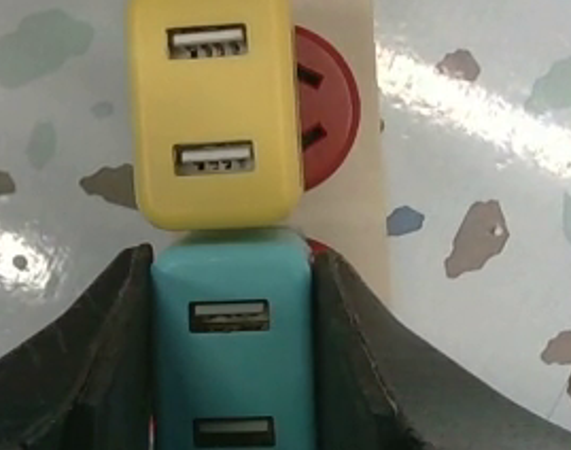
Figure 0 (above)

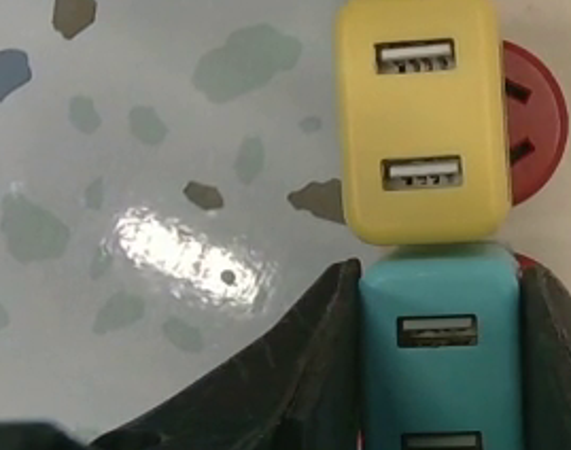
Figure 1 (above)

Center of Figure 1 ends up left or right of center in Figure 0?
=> Left
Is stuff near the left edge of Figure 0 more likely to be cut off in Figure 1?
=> No
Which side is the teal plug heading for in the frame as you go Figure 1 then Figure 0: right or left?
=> Left
